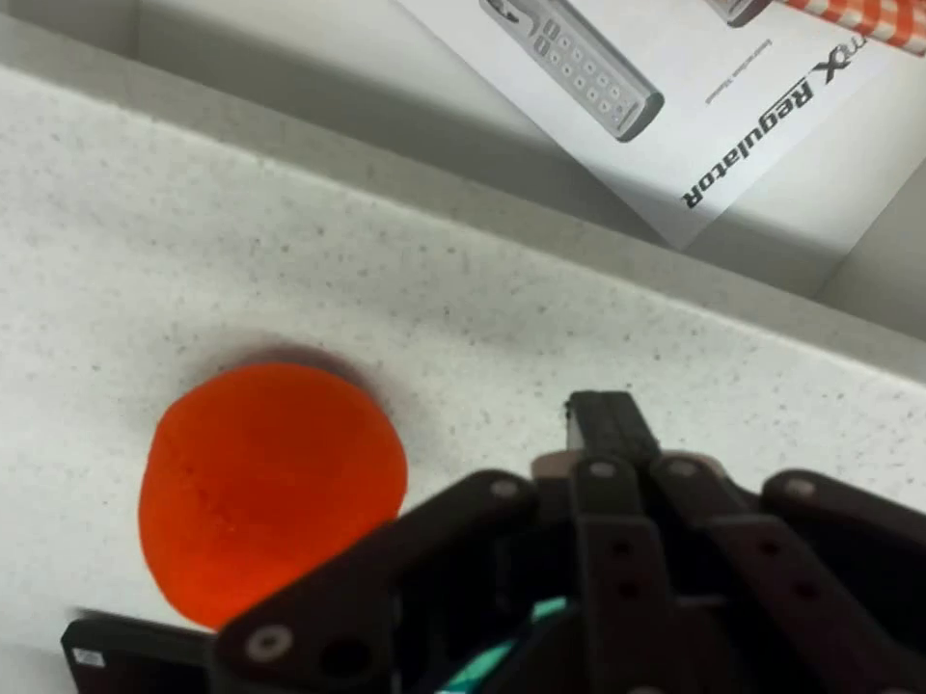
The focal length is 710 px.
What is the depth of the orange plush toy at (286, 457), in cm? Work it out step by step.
Real size ~ 7.8 cm
Endpoints: (142, 548), (374, 403)
Size in pixels = sqrt((374 - 142)**2 + (548 - 403)**2) = 274 px
Distance = focal length * real size / size in pixels = 710 * 7.8 / 274 = 20.2 cm
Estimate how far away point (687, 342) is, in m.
0.211
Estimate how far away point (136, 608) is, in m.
0.351
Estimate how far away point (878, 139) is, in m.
0.319
